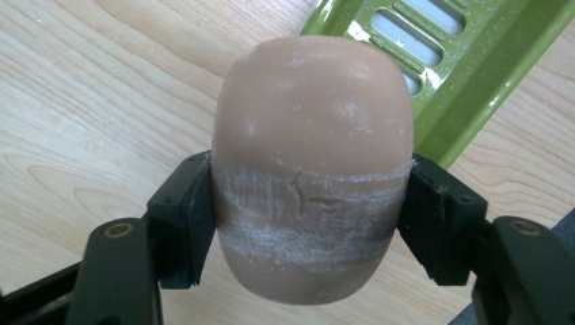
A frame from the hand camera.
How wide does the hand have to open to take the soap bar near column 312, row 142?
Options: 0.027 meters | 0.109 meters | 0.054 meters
0.054 meters
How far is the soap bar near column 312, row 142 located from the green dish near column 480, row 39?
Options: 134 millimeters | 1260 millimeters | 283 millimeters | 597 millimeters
134 millimeters
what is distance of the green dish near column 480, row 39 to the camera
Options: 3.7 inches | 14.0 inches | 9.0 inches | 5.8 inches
5.8 inches
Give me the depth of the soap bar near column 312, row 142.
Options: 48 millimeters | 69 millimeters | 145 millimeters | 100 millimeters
69 millimeters
